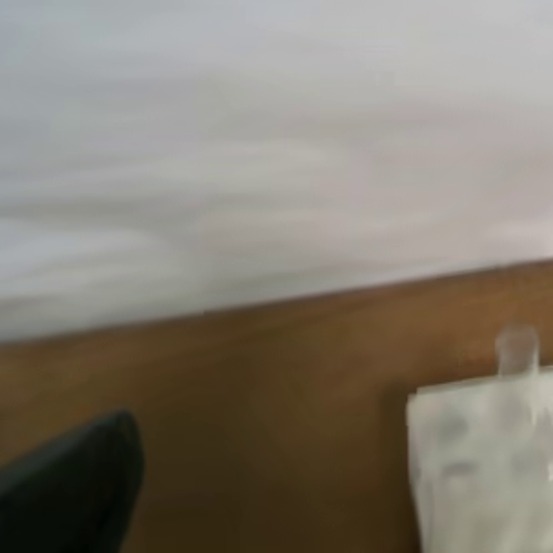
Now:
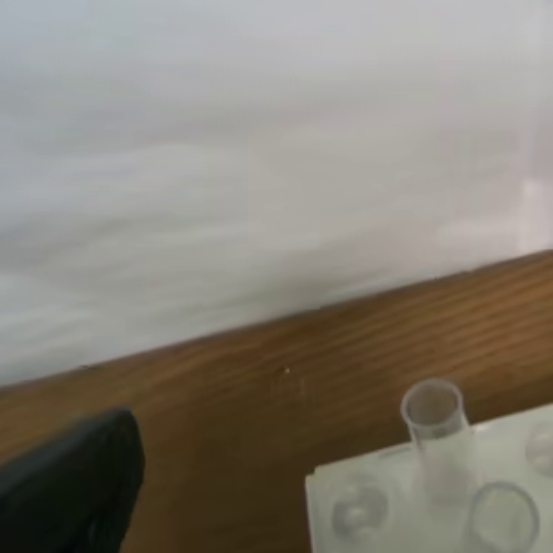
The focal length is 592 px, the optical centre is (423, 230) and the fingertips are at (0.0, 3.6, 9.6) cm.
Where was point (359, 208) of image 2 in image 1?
[429, 205]
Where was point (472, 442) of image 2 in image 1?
[537, 381]
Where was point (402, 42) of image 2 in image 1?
[487, 81]
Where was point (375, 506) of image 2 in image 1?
[458, 425]
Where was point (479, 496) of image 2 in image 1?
[540, 421]
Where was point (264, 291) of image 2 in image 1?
[339, 265]
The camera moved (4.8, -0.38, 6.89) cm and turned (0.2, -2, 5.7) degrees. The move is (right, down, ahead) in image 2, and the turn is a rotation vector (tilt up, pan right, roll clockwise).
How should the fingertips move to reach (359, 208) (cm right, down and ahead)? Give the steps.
In image 1: (429, 205)
Lens distortion: small
Without the rotation = (429, 205) rotated by (-0.2, 2, -5.7) degrees = (447, 206)
Shift in x = 447 − 359 = 88 px
Pixels from centre = 447 − 423 = 24 px
Depth = (focal length × move right − pixels from centre × move ahead) / shift = (592 × 4.8 − 24 × 6.89) / 88 = (2841.6 − 165.36) / 88 = 2676.24 / 88 = 30.4 cm
Right of the camera = (x − centre x) × depth / focal length = (359 − 423) × 30.4 / 592 = -3.3 cm
Down from the camera = (y − centre y) × depth / focal length = (208 − 230) × 30.4 / 592 = -1.1 cm
From the fingertips = (right, down, depth) − fingertips = (-3.3, -1.1, 30.4) − (0.0, 3.6, 9.6) = (-3.3, -4.7, 20.8) cm
Between the fingers? no
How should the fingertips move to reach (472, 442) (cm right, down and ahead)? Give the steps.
In image 1: (537, 381)
Lens distortion: small
Without the rotation = (537, 381) rotated by (-0.2, 2, -5.7) degrees = (573, 371)
Shift in x = 573 − 472 = 101 px
Pixels from centre = 573 − 423 = 150 px
Depth = (focal length × move right − pixels from centre × move ahead) / shift = (592 × 4.8 − 150 × 6.89) / 101 = (2841.6 − 1033.5) / 101 = 1808.1 / 101 = 17.9 cm
Right of the camera = (x − centre x) × depth / focal length = (472 − 423) × 17.9 / 592 = 1.5 cm
Down from the camera = (y − centre y) × depth / focal length = (442 − 230) × 17.9 / 592 = 6.4 cm
From the fingertips = (right, down, depth) − fingertips = (1.5, 6.4, 17.9) − (0.0, 3.6, 9.6) = (1.5, 2.8, 8.3) cm
Between the fingers? no
